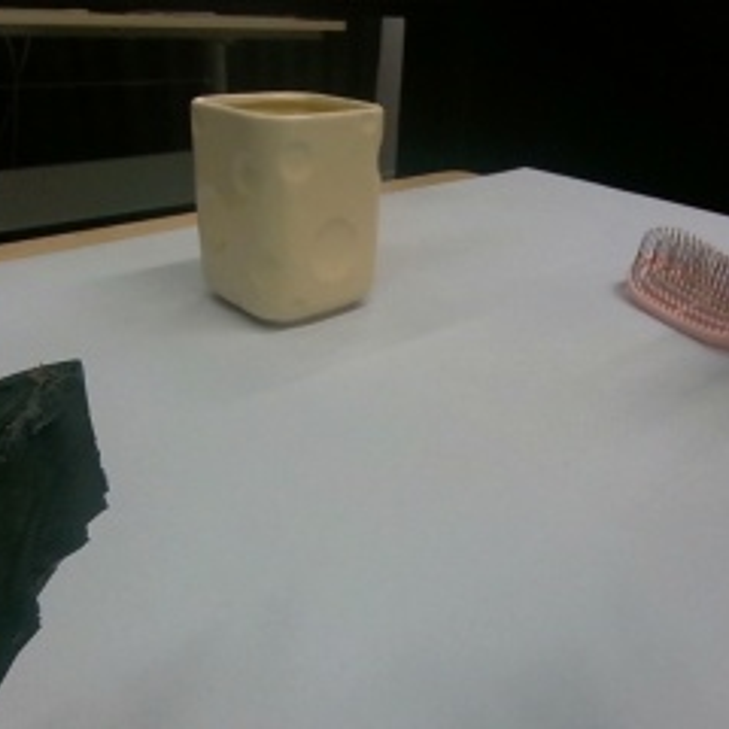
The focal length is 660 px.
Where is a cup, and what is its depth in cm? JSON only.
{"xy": [287, 144], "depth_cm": 30.9}
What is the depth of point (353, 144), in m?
0.333
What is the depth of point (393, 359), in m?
0.335
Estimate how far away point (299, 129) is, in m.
0.308
